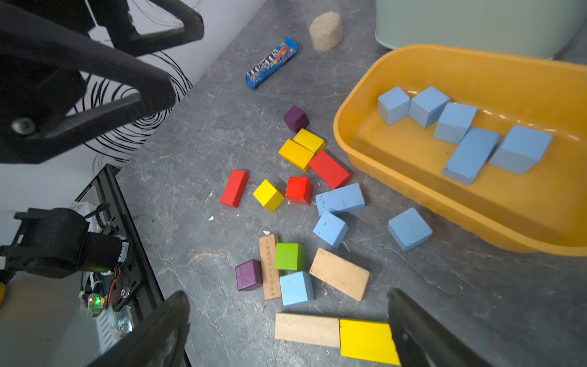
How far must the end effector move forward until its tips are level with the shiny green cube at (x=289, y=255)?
approximately 12.6cm

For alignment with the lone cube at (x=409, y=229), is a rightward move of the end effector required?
yep

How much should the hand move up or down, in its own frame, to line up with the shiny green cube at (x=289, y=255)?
down: 10.0cm

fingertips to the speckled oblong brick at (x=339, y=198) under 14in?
yep

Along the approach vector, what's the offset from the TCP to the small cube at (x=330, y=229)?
approximately 13.4cm

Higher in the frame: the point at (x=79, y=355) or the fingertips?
the fingertips

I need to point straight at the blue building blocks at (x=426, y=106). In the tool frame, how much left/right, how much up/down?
right: 17.1cm, up: 5.3cm

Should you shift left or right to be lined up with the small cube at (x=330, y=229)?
right

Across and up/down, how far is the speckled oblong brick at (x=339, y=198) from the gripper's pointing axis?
right: 6.7cm, down: 5.1cm

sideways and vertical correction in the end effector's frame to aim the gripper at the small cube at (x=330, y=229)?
right: 5.0cm, down: 6.8cm

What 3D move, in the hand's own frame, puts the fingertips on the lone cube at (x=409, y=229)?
right: 12.6cm, down: 4.8cm, forward: 11.0cm

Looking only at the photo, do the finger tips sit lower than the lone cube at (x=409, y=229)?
yep

